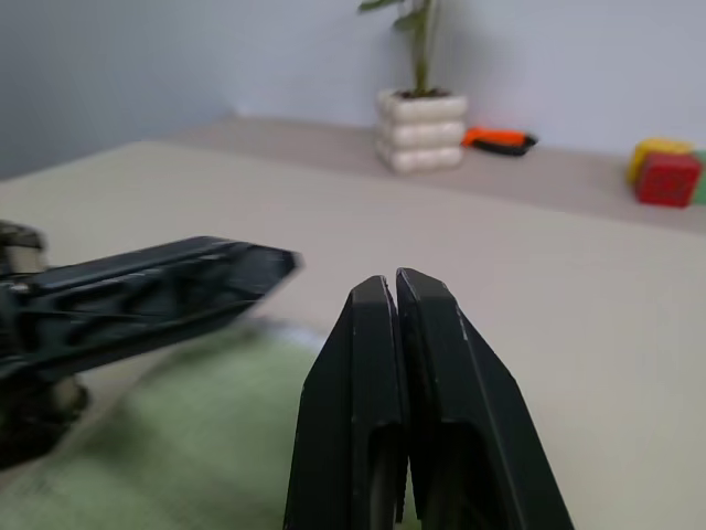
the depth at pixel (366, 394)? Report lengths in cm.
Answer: 6.1 centimeters.
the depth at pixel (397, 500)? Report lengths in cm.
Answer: 6.4 centimeters.
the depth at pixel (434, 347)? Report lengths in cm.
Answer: 6.6 centimeters.
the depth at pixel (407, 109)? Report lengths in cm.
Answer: 46.6 centimeters.
